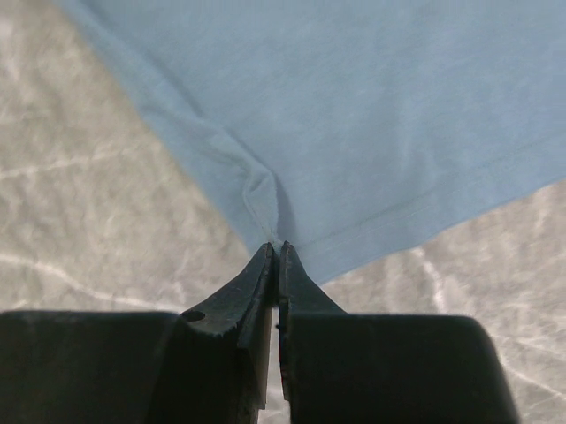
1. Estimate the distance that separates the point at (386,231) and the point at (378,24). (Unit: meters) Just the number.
0.098
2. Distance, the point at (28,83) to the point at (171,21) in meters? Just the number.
0.066
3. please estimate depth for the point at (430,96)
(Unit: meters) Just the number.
0.159
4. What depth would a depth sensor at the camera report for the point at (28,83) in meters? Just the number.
0.145
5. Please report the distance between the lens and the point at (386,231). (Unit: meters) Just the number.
0.182
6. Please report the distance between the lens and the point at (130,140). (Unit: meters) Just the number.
0.157
